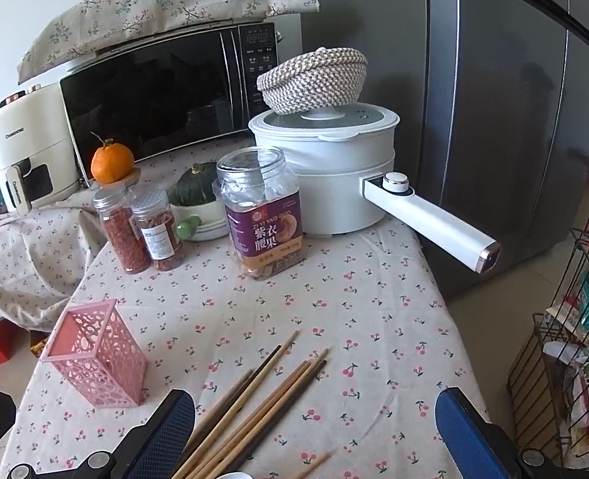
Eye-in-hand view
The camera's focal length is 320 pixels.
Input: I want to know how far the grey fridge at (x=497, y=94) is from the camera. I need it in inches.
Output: 18.4 inches
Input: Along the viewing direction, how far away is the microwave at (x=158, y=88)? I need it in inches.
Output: 21.9 inches
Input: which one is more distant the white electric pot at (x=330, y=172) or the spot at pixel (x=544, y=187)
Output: The spot at pixel (x=544, y=187)
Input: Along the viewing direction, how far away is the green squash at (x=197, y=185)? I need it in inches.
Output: 20.1 inches
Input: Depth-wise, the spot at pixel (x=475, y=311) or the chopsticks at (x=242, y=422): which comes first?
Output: The chopsticks at (x=242, y=422)
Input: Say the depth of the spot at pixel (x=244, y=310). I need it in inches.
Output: 15.8 inches
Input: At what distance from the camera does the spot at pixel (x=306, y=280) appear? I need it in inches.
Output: 17.2 inches
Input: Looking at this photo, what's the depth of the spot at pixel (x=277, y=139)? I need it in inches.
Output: 16.8 inches
